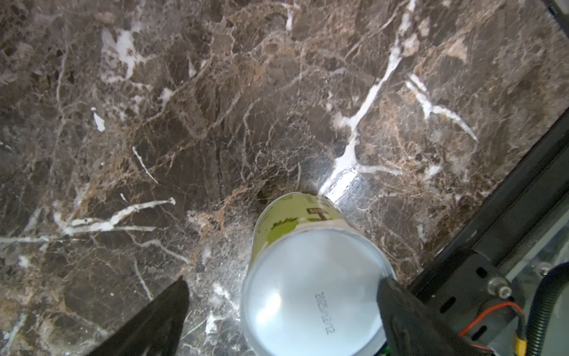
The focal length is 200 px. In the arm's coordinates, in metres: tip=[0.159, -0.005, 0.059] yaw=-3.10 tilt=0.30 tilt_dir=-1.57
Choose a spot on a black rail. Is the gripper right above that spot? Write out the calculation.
Black rail: at (507, 216)
Going straight down, the gripper lands at: (282, 289)
Offset right in the image ≈ 0.179 m
Offset up in the image ≈ 0.010 m
Image right, in the arm's axes = (cos(yaw), sin(yaw)) = (cos(-3.10), sin(-3.10)) = (-0.999, -0.042)
Image up, in the arm's axes = (-sin(yaw), cos(yaw)) = (0.042, -0.999)
Move = offset right × image right + offset up × image up = 0.179 × (-0.999, -0.042) + 0.010 × (0.042, -0.999) = (-0.178, -0.018) m
Target = tip + move = (0.159, -0.005) + (-0.178, -0.018) = (-0.019, -0.023) m
Length of the move = √((-0.178)² + (-0.018)²) = 0.179 m
Lined up (within 0.02 m)? 0.179 ≥ 0.02, so no
